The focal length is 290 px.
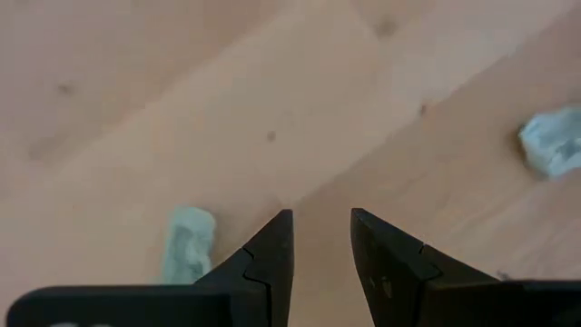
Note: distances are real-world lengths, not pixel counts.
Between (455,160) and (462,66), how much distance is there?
0.172ft

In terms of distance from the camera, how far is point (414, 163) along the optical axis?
15.6 centimetres

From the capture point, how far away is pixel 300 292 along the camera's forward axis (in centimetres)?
14.9

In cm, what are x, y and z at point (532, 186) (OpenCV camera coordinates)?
(12.8, 1.1, 15.6)

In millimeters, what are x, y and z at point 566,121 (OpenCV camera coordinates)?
(149, -25, 158)

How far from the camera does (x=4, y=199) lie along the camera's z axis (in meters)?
0.151

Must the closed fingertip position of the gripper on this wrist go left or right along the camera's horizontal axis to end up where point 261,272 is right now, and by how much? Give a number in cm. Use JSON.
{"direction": "left", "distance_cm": 1.7}

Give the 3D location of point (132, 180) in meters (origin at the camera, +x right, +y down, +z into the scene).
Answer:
(-0.084, 0.007, 0.153)

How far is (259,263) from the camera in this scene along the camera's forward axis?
2.59 inches

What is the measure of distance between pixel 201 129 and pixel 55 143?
3.03 inches

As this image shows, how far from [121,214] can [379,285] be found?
0.133 m

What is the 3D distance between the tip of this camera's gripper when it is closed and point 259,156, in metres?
0.058

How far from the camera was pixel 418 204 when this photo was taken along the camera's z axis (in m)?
0.154

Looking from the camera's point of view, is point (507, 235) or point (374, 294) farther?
point (507, 235)

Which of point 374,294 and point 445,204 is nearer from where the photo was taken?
point 374,294

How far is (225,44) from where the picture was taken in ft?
0.526

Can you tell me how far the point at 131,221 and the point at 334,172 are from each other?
0.355 ft

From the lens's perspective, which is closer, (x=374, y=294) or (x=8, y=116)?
(x=374, y=294)

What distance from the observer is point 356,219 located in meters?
0.099

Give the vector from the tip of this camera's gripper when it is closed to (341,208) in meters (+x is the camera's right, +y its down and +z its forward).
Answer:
(0.015, 0.003, 0.043)

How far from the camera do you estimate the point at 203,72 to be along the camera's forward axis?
0.159m

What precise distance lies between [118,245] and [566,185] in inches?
9.39

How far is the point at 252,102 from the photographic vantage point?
0.157m

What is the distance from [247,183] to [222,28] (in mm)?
87

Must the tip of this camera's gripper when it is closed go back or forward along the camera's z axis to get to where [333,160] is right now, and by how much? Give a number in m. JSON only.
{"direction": "forward", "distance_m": 0.046}
